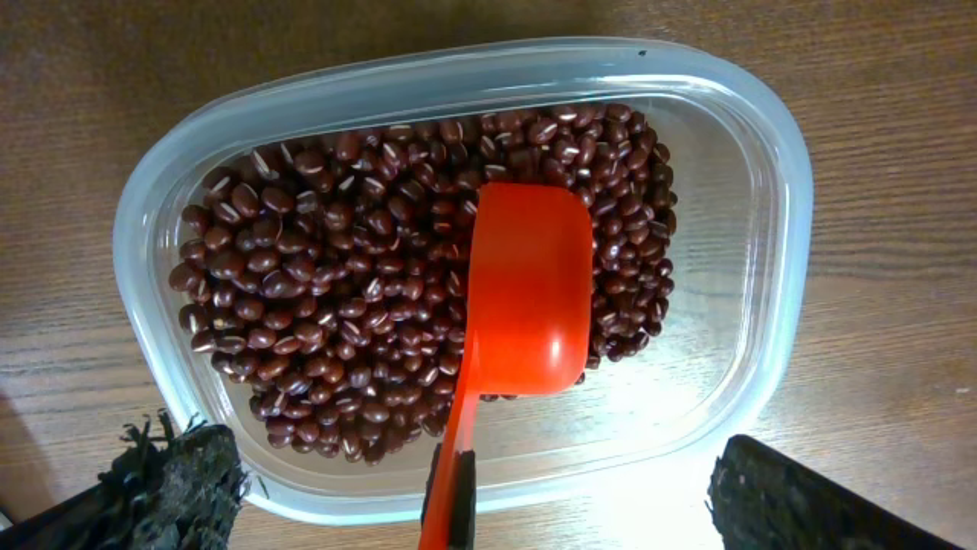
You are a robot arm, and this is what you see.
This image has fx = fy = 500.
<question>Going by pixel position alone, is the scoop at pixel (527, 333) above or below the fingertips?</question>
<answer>above</answer>
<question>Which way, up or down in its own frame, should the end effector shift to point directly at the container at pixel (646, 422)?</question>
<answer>down</answer>
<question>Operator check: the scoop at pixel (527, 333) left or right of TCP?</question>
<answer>right</answer>
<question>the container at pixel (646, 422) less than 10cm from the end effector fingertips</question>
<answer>no</answer>
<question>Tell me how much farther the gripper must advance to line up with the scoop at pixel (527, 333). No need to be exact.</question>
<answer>3cm</answer>
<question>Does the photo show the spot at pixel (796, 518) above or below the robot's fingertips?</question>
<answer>below</answer>
